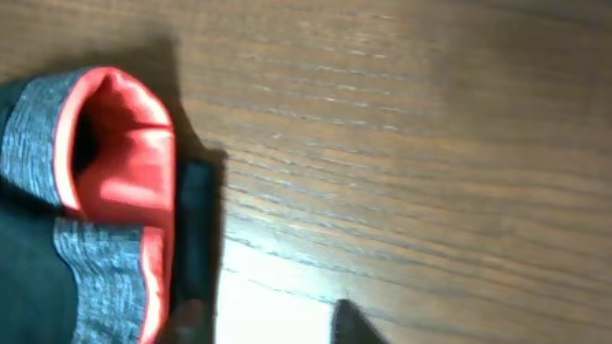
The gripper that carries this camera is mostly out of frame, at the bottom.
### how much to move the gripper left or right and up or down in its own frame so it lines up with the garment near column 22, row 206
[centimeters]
12.3 centimeters to the left and 3.5 centimeters down

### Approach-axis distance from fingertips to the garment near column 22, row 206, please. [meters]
0.120 meters

